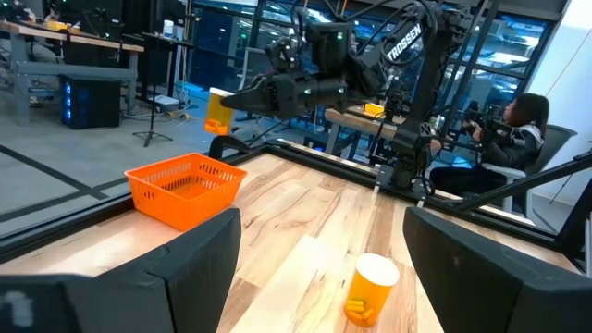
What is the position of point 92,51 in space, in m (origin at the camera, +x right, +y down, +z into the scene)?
(-2.007, -1.156, 2.897)

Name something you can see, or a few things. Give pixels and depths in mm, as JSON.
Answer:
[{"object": "basket", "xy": [185, 186], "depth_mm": 505}]

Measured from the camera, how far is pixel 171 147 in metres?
2.911

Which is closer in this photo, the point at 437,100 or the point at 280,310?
the point at 280,310

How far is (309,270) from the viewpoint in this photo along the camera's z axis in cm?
38.8

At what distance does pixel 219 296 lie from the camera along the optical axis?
86mm

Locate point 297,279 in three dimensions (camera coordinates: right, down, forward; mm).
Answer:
(-1, 135, 367)

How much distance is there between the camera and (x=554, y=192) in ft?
11.751

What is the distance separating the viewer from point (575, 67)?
9.692ft

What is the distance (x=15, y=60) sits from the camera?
7.998 feet

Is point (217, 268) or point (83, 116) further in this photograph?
point (83, 116)

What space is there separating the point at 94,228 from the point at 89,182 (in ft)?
6.448

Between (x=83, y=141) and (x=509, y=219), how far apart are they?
119.09 inches

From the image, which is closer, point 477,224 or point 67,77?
point 477,224

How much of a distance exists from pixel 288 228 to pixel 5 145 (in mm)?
2731

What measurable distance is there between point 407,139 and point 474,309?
659mm

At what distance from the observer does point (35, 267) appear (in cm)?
29.0

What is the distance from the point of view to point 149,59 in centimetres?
332.5
